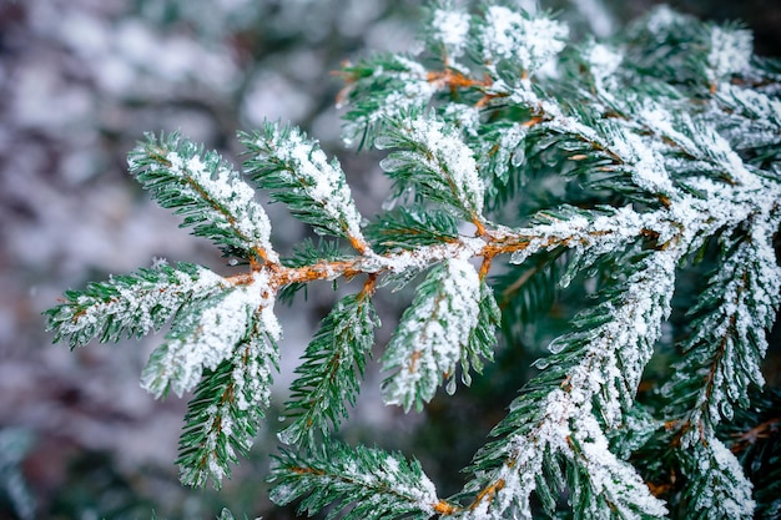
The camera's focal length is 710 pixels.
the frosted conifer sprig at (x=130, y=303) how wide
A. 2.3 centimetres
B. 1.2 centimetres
A
